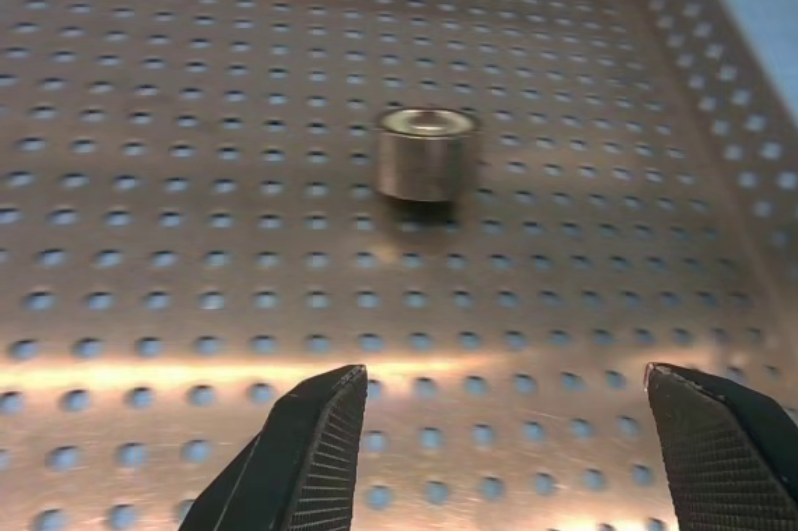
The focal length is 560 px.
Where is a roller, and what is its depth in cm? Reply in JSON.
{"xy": [426, 151], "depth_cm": 22.9}
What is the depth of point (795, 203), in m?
0.277
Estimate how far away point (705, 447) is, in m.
0.082
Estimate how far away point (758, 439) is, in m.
0.070
